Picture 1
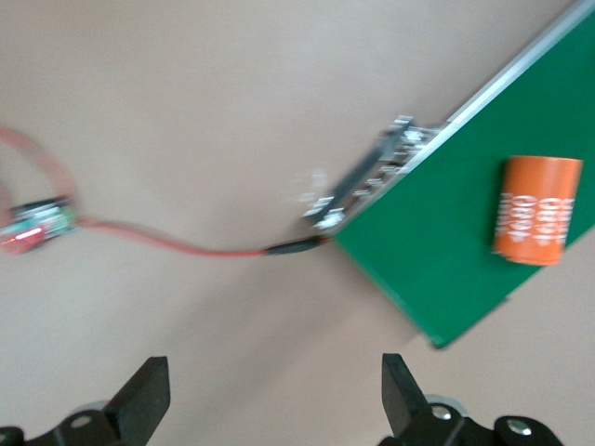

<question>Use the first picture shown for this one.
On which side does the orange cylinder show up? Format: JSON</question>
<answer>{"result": "right"}</answer>
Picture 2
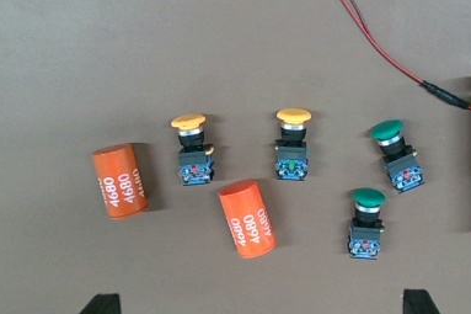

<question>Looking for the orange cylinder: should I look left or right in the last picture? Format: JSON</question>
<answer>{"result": "left"}</answer>
